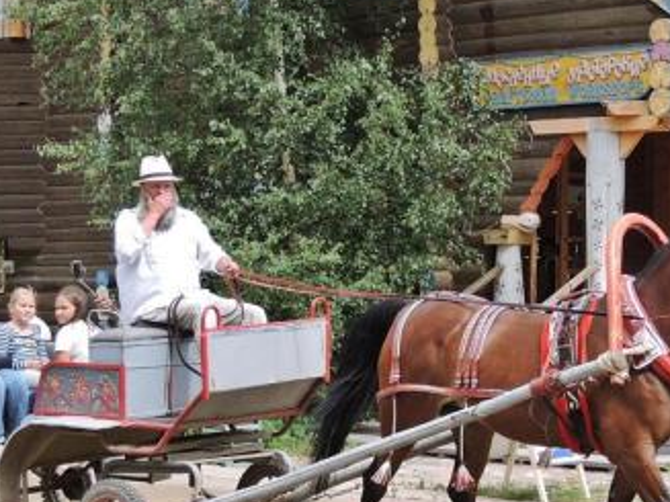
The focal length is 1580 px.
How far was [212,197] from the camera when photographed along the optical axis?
15982 millimetres

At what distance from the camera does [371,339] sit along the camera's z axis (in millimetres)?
8953

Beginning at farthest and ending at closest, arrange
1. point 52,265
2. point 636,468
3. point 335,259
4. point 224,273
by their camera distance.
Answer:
1. point 52,265
2. point 335,259
3. point 224,273
4. point 636,468

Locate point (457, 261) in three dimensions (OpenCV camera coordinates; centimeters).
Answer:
(127, 11, 1622)

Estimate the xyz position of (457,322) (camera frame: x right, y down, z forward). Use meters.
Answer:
(0.67, 0.39, 8.54)

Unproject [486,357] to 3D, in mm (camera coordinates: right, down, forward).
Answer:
(796, 560, 8248)

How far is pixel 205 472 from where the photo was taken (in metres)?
13.8

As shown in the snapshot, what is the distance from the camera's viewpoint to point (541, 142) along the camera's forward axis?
1600 centimetres

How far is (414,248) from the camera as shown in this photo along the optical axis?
1557cm

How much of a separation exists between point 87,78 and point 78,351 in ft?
24.8

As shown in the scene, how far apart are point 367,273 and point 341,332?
769 mm

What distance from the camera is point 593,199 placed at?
15.4 m

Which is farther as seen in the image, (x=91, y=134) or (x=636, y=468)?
(x=91, y=134)

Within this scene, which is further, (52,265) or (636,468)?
(52,265)

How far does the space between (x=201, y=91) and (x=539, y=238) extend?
468 cm

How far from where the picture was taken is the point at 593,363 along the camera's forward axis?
740 cm

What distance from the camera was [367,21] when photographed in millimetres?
17907

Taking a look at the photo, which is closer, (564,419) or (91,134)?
(564,419)

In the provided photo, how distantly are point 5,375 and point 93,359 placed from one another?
1005 mm

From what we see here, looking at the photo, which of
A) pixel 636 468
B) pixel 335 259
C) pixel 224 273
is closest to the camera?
pixel 636 468

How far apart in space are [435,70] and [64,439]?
27.2ft

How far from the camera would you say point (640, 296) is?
25.4 ft

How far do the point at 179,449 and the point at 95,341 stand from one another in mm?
760
